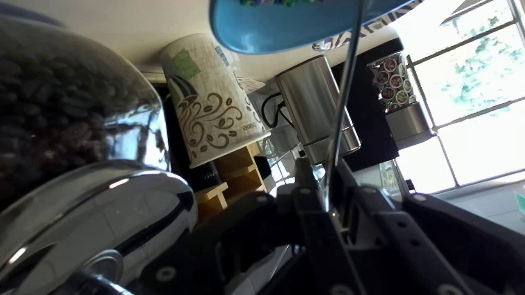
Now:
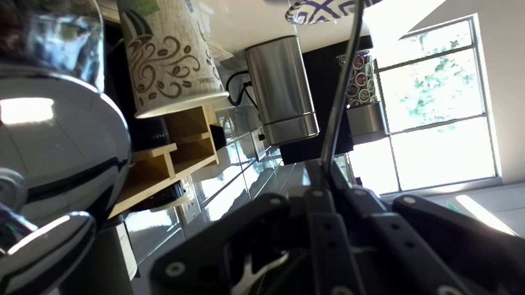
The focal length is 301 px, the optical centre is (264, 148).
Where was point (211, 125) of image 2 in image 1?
[255, 156]
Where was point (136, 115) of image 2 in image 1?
[191, 166]
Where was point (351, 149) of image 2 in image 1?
[397, 154]
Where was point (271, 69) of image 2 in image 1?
[303, 91]
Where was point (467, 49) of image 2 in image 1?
[509, 25]
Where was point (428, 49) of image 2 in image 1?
[465, 31]
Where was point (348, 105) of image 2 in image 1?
[386, 110]
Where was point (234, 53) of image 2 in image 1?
[266, 81]
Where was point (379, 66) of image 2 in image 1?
[413, 60]
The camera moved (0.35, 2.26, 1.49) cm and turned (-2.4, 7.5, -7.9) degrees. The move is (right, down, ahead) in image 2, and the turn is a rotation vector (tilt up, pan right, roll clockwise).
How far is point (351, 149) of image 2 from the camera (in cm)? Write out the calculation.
Match in image 1: (397, 154)
Lens distortion: small
Corrected for the turn = (397, 154) rotated by (2.4, -7.5, 7.9) degrees = (351, 156)
Disparity in y = 156 - 149 = 7 px, too small to triangulate
Depth: about 90.1 cm
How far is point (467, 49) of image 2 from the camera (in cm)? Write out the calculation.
Match in image 1: (509, 25)
Lens distortion: small
Corrected for the turn = (509, 25) rotated by (2.4, -7.5, 7.9) degrees = (466, 52)
Disparity in y = 52 - 49 = 3 px, too small to triangulate
Depth: about 360.1 cm
